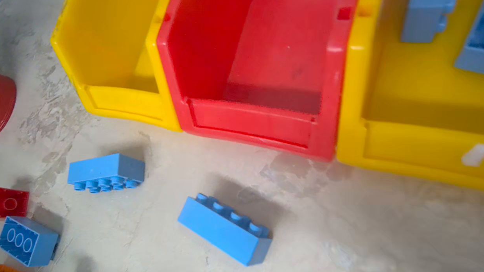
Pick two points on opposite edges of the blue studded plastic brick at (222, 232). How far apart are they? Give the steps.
Actual size ≈ 2.6 cm
Edge pixels: (215, 246), (235, 212)
Size in the image = √((235 - 215)² + (246 - 212)²) = 39 px
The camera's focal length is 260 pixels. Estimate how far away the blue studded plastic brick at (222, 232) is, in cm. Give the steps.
Depth = focal length × actual size / size in the image = 260 × 2.6 / 39 = 17.3 cm
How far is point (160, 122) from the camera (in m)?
0.225
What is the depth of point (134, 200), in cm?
26.2
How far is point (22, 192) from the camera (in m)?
0.320
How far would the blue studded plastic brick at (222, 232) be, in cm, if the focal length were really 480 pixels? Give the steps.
Depth = focal length × actual size / size in the image = 480 × 2.6 / 39 = 32.0 cm
